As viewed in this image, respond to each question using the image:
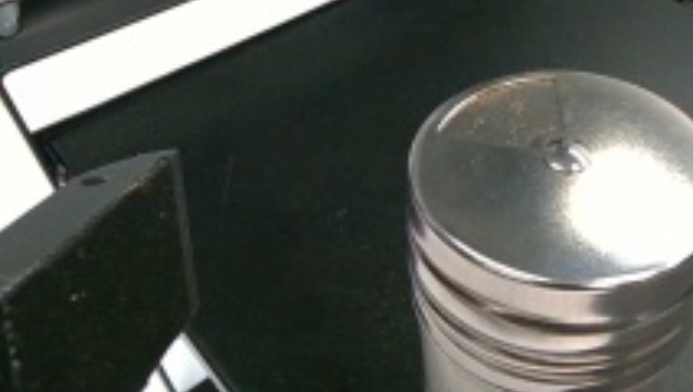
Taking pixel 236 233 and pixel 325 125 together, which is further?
pixel 325 125

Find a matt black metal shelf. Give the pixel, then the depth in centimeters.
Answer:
[315, 115], 22.5 centimeters

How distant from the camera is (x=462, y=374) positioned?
0.314ft

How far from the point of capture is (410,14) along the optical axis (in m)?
0.26

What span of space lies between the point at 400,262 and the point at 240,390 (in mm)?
47

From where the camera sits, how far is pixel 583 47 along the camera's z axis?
9.18 inches

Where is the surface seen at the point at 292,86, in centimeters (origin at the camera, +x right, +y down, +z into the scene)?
(-1.7, -3.6, 23.7)

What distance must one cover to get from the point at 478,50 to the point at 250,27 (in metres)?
0.34

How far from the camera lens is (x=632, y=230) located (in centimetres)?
7.7

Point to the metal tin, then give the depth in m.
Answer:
(567, 298), 0.075 m

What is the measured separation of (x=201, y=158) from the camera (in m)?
0.22

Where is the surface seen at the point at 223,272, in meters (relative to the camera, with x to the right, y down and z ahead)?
(-0.030, 0.019, 0.188)

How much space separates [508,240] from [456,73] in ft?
0.53

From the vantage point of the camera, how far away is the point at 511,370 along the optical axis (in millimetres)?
87

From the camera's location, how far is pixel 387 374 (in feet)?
0.53

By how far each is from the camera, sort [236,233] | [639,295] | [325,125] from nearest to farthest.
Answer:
[639,295] → [236,233] → [325,125]

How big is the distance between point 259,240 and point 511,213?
119 mm

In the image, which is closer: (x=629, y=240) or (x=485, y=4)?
(x=629, y=240)

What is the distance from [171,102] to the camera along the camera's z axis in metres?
0.24
